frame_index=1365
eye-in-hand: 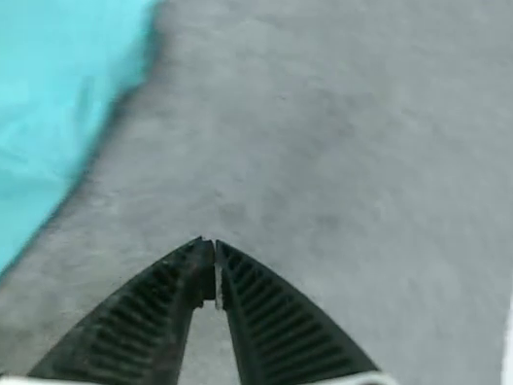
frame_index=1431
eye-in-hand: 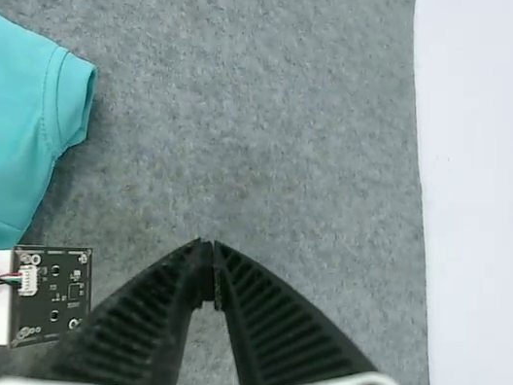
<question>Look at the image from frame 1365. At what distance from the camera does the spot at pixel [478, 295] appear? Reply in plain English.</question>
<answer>It's about 45.2cm away.</answer>
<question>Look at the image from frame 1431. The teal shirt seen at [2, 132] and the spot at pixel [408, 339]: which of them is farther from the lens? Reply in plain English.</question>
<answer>The farther one is the spot at pixel [408, 339].</answer>
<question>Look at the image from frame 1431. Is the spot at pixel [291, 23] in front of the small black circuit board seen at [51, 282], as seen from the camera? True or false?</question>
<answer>false</answer>
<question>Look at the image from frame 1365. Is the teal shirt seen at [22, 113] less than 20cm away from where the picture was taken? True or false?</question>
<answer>false</answer>
